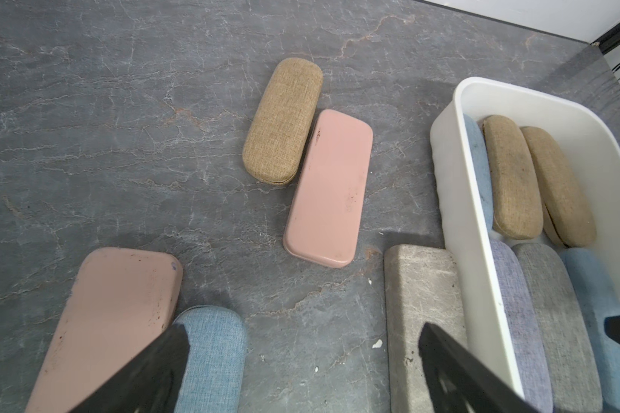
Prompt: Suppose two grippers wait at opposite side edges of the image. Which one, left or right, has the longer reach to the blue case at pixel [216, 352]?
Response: right

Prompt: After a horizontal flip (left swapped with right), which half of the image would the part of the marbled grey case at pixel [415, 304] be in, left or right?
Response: left

